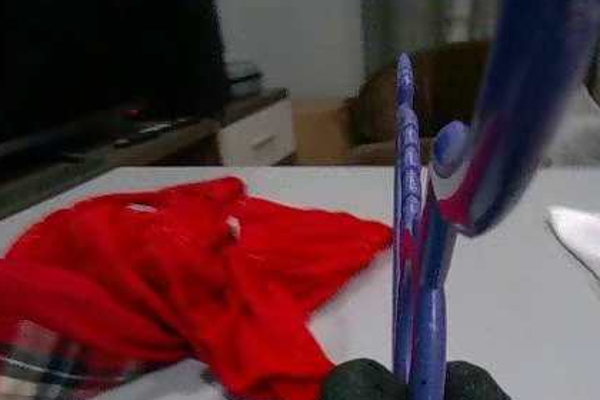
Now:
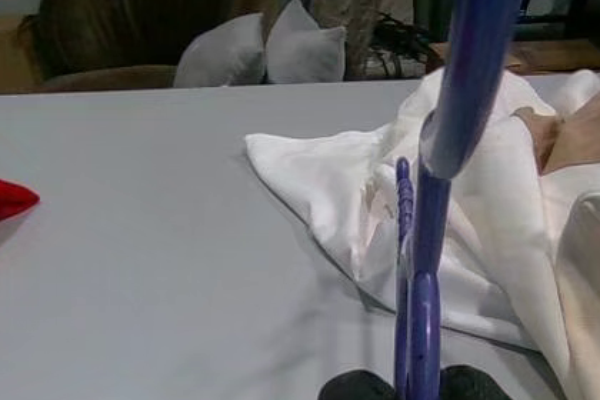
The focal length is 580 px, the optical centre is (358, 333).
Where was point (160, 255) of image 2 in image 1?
[491, 286]
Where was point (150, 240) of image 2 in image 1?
[483, 276]
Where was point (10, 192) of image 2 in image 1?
[393, 235]
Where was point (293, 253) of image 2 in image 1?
[588, 296]
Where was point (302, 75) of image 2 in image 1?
[580, 154]
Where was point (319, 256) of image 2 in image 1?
out of view
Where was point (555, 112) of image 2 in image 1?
out of view
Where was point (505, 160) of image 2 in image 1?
out of view
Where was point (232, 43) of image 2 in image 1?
hidden
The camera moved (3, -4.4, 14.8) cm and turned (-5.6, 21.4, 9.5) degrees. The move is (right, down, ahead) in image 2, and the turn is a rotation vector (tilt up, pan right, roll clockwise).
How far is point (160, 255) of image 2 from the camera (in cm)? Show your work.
In image 1: (491, 286)
Lens distortion: small
Corrected for the turn = (491, 286) rotated by (5.6, -21.4, -9.5) degrees = (258, 225)
Parallax in x = 258 - 160 = 98 px
Pixels from centre = 258 - 358 = -100 px
Depth = (focal length × move right - pixels from centre × move ahead) / parallax = (580 × 3 - (-100) × 14.8) / 98 = (1740 - (-1480)) / 98 = 3220 / 98 = 32.9 cm
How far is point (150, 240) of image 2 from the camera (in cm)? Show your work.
In image 1: (483, 276)
Lens distortion: small
Corrected for the turn = (483, 276) rotated by (5.6, -21.4, -9.5) degrees = (249, 216)
Parallax in x = 249 - 150 = 99 px
Pixels from centre = 249 - 358 = -109 px
Depth = (focal length × move right - pixels from centre × move ahead) / parallax = (580 × 3 - (-109) × 14.8) / 99 = (1740 - (-1613.2)) / 99 = 3353.2 / 99 = 33.9 cm
